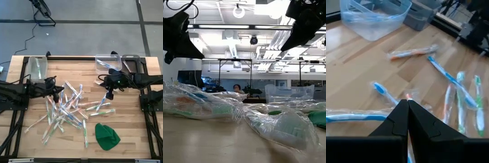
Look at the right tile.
Of the wrapped blue toothbrush seen at (344, 118) and the point at (481, 74), the one with the larger depth is the point at (481, 74).
The point at (422, 15) has a depth from the camera of 50.4cm.
Between the point at (419, 119) and the point at (343, 44), the nearer to the camera turns out to be the point at (419, 119).
